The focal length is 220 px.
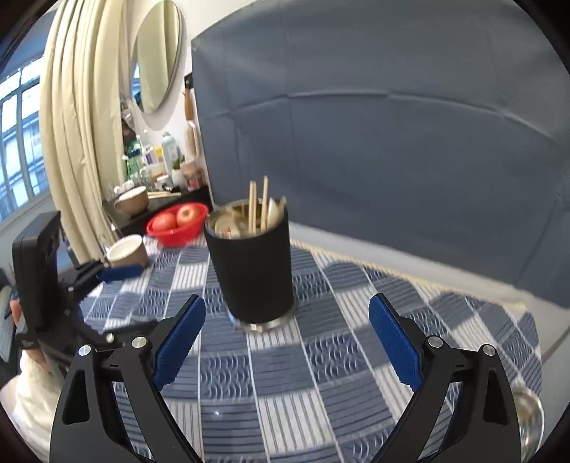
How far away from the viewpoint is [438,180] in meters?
0.302

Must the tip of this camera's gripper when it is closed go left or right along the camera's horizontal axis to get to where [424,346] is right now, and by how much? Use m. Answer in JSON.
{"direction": "right", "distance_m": 0.052}

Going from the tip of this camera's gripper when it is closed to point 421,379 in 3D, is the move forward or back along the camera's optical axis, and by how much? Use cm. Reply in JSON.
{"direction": "back", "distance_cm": 7.7}

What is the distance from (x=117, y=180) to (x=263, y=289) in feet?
3.871

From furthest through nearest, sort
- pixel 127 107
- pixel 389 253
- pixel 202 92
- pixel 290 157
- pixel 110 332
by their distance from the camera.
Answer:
pixel 127 107, pixel 202 92, pixel 290 157, pixel 389 253, pixel 110 332

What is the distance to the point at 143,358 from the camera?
0.192 feet

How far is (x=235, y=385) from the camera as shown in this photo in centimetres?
22.5

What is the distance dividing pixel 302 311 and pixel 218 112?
564mm

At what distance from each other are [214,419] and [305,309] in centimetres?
21.5

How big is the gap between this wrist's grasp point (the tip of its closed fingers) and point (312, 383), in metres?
0.174

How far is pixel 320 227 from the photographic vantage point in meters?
0.519

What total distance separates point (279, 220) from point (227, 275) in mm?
92

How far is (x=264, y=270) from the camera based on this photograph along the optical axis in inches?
9.94

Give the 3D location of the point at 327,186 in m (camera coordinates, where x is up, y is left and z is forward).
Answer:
(0.107, -0.093, 0.454)

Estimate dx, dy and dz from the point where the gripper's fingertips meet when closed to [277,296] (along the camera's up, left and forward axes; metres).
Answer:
(-0.043, 0.010, 0.156)

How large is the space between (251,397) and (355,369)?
134mm

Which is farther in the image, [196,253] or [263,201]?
[196,253]

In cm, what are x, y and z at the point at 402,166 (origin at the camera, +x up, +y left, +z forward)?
(12.5, -20.9, 33.3)

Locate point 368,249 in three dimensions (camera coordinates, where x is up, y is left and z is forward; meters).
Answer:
(-0.026, -0.180, 0.446)

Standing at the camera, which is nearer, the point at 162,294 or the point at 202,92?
the point at 162,294

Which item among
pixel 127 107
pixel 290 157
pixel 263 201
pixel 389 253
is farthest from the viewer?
pixel 127 107

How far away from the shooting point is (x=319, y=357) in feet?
0.838

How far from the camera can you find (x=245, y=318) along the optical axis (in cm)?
29.4

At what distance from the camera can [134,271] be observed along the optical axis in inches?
8.55

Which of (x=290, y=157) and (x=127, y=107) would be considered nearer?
(x=290, y=157)

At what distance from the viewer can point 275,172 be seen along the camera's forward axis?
0.523 meters

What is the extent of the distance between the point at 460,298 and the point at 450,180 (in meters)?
0.208
